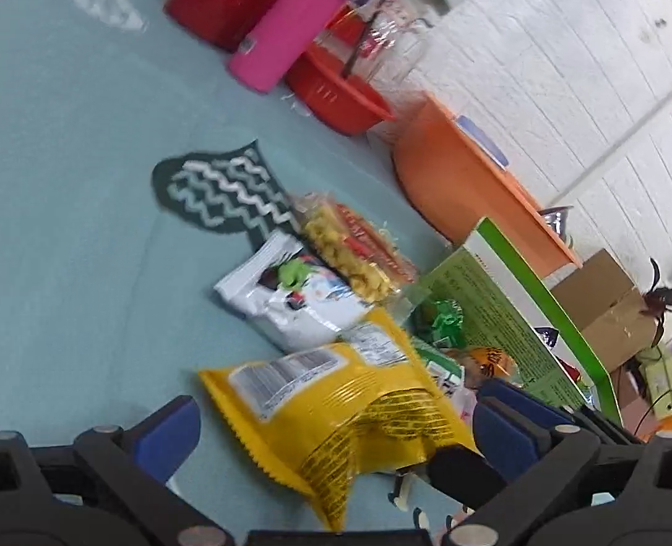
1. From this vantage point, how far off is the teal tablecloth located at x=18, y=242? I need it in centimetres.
16.4 cm
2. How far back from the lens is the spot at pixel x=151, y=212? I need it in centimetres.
24.0 cm
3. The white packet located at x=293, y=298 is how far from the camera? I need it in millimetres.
235 mm
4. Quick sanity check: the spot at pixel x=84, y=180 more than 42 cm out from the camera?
nope
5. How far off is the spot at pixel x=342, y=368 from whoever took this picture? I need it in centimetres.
18.2 cm
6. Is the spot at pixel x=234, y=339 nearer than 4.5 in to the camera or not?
nope
